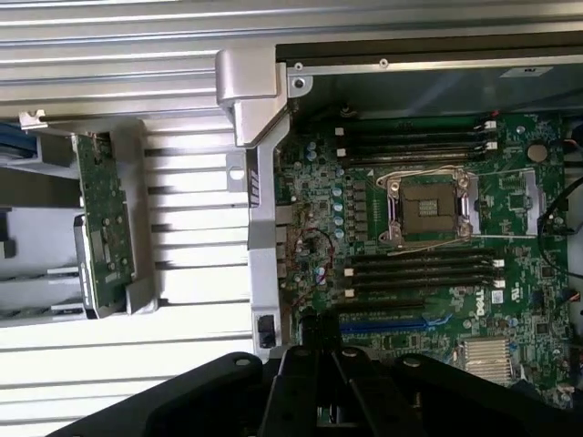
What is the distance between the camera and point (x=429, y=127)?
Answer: Approximately 0.360 m.
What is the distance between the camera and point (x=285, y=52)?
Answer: Approximately 0.211 m.
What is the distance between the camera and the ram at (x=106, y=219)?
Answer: Approximately 0.316 m.
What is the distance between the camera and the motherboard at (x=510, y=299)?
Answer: Approximately 0.365 m.
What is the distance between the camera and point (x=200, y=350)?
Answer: Approximately 0.373 m.
